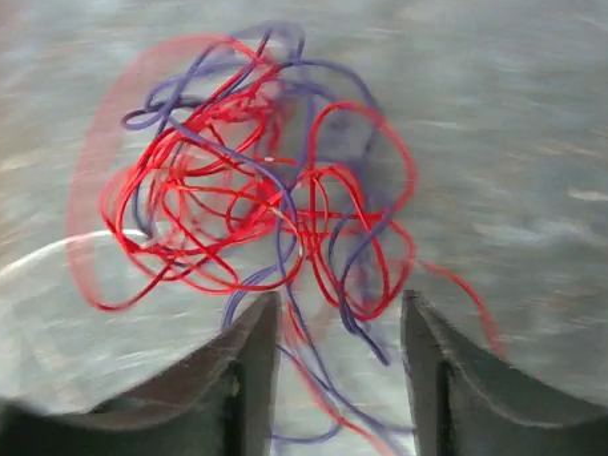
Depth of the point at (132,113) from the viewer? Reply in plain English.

I'd estimate 281 millimetres.

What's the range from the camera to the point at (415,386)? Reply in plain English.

About 114 millimetres.

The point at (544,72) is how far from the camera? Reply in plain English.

Roughly 168 millimetres.

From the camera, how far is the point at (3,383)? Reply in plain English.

Estimated at 333 millimetres.

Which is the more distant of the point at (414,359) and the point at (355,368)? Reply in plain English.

The point at (355,368), by depth.

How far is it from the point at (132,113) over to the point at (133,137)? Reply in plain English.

I get 13 millimetres.

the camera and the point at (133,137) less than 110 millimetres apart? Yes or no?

No.

